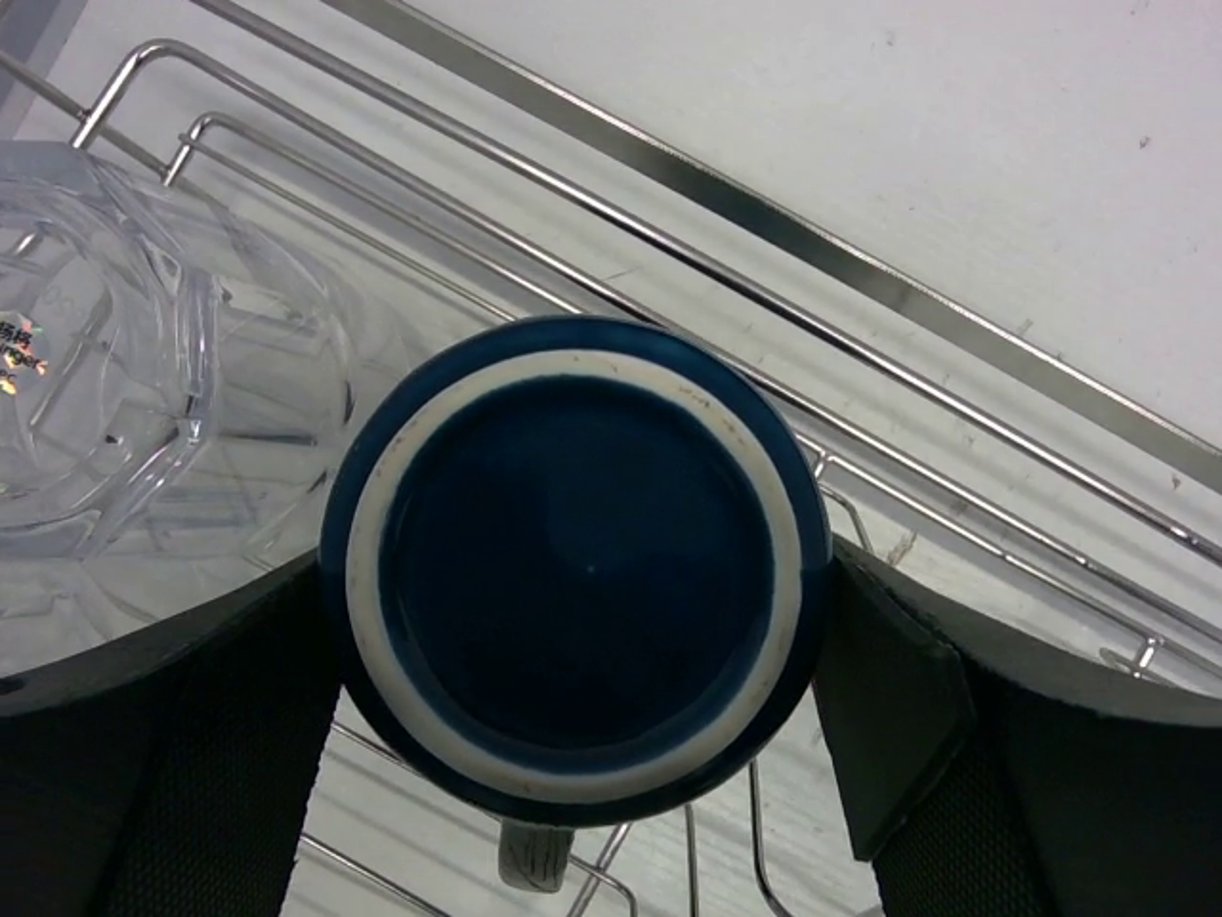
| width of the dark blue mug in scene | 3.1 in |
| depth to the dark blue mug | 4.7 in |
